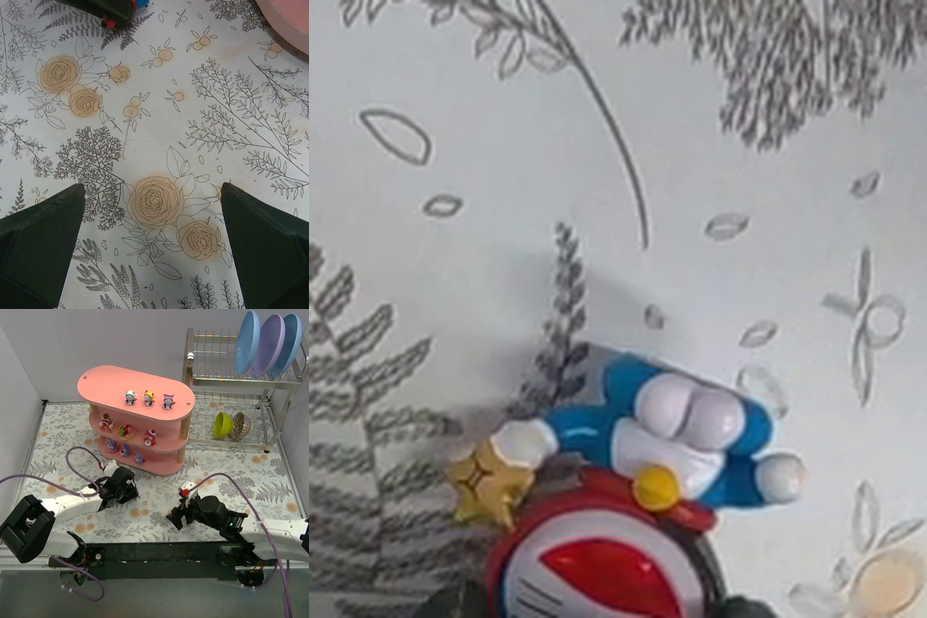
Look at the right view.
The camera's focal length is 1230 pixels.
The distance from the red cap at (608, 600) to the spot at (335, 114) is 6.0 centimetres.
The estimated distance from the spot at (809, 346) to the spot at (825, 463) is 1.8 centimetres.
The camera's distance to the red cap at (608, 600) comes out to 13.2 centimetres.
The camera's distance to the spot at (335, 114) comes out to 13.5 centimetres.
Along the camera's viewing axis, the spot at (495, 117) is 14.2 centimetres out.
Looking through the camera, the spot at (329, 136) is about 13.5 centimetres away.
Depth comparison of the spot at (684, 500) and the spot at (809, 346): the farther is the spot at (809, 346).
